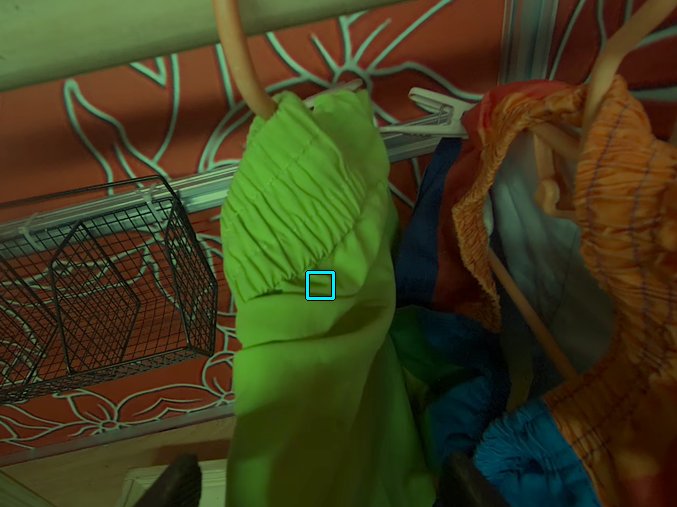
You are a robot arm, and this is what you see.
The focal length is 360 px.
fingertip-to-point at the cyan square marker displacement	Left 0.2 cm / up 2.4 cm / forward 5.1 cm.
